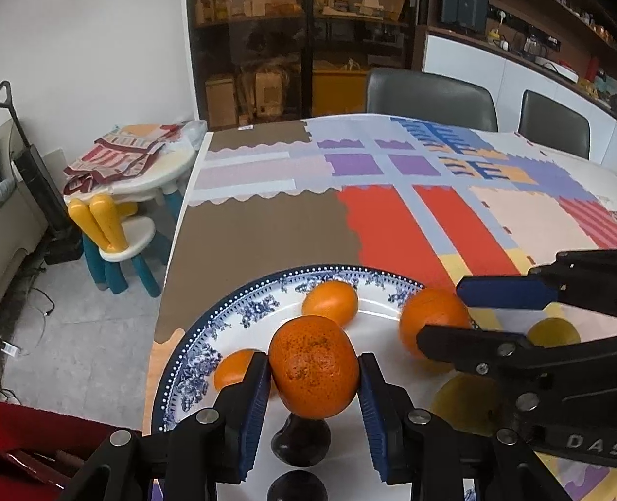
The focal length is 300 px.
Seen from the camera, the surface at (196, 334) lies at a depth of 17.3 centimeters.
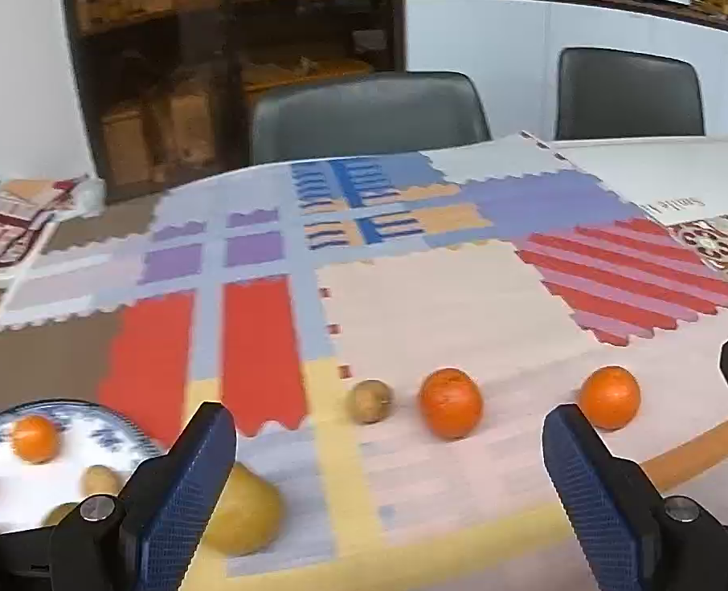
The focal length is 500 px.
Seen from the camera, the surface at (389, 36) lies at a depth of 113.5 centimeters.
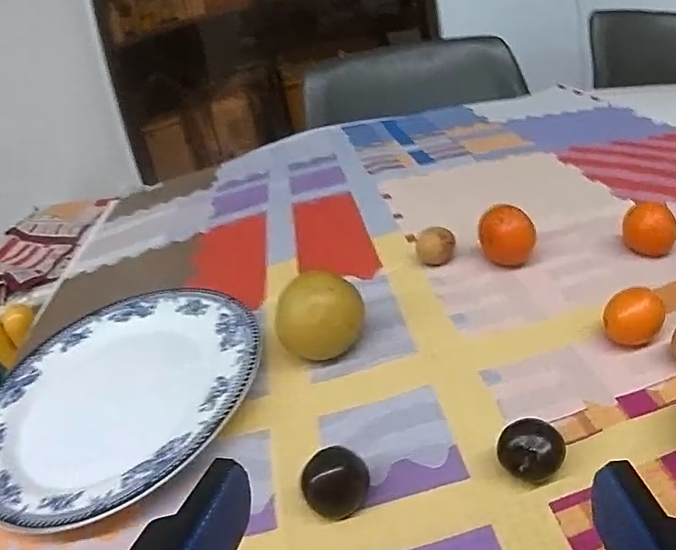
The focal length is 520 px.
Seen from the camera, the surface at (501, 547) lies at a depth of 16.9 centimeters.
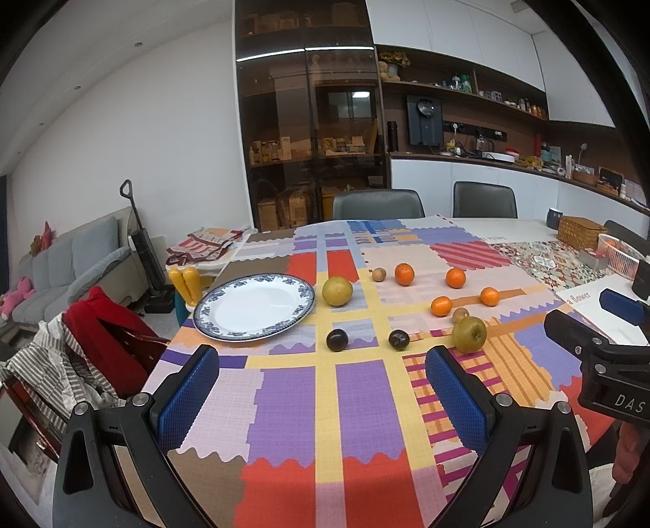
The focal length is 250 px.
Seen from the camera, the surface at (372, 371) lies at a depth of 28.2 centimeters.
